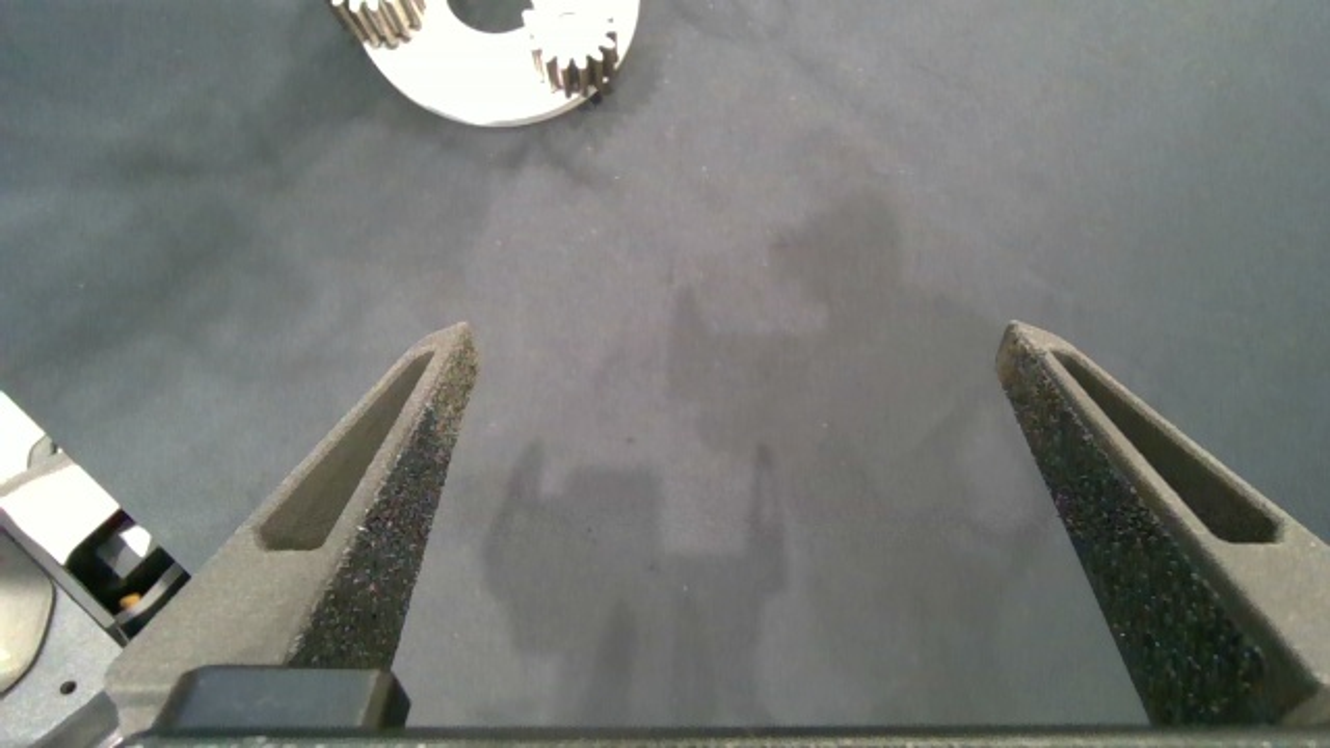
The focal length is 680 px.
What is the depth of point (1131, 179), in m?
0.35
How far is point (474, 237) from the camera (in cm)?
31.7
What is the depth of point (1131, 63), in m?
0.36
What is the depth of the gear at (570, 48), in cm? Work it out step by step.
True size ≈ 3.9 cm
Edges: (533, 48), (618, 48)
Size in the image = 618 − 533 = 85 px
Distance = focal length × true size / size in the image = 680 × 3.9 / 85 = 31.2 cm
